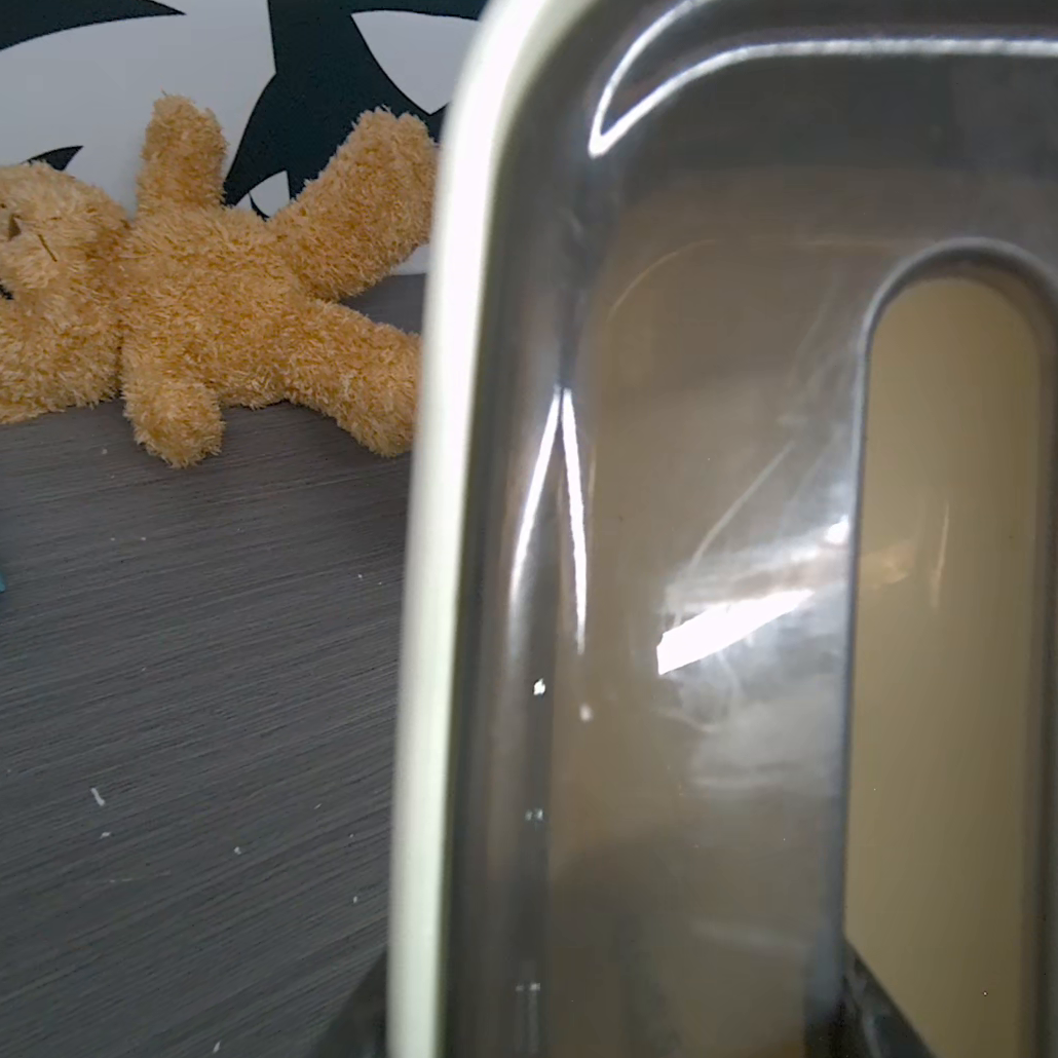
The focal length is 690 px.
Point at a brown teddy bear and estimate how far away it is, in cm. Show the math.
Pixel: (185, 311)
Opposite edges: (156, 453), (180, 98)
Apparent size = √((180 - 156)² + (453 - 98)²) = 356 px
Actual size ≈ 21.1 cm
Depth = focal length · actual size / apparent size = 690 · 21.1 / 356 = 40.9 cm
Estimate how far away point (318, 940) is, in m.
0.303
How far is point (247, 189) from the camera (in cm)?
53.7
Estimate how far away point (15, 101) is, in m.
0.436
